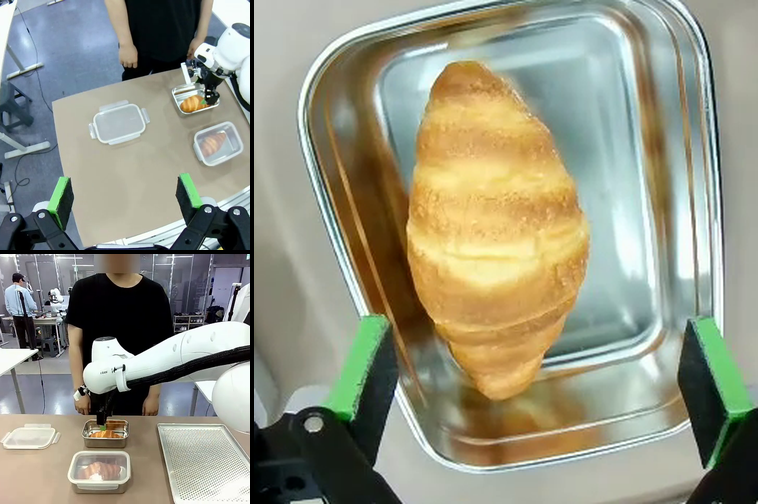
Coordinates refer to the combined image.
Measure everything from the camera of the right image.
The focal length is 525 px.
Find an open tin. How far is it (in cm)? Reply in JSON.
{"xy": [619, 142], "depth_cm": 21.4}
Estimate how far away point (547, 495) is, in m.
0.291
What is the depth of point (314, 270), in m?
0.226
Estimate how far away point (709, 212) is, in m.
0.172
